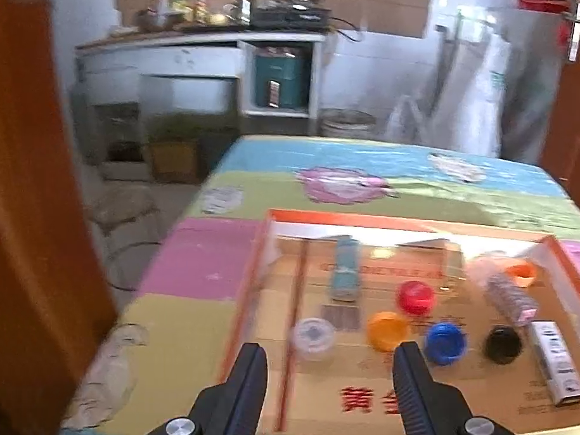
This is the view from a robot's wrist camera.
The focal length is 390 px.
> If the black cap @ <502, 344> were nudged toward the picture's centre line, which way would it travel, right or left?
Left
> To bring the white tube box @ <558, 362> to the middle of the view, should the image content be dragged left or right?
Left
